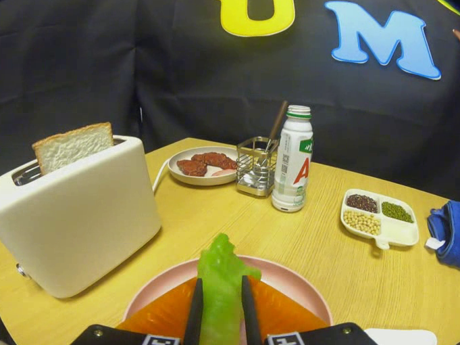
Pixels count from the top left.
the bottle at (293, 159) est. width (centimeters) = 5.5
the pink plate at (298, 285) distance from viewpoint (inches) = 8.9
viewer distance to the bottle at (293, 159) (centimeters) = 34.0
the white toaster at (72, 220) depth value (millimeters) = 204
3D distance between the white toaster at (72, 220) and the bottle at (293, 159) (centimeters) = 32.6
